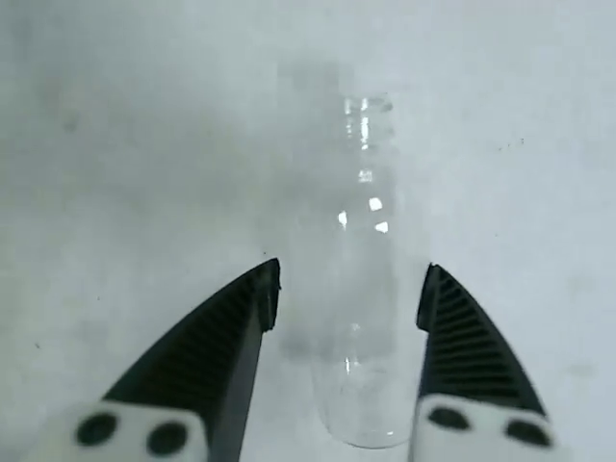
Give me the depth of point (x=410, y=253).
15.4 cm

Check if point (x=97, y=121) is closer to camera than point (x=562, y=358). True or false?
true

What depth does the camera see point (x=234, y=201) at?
15.0 cm

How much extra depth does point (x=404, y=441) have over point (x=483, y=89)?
5.8 cm

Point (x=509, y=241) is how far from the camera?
15.0 cm

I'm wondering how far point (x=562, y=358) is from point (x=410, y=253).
7.6 cm

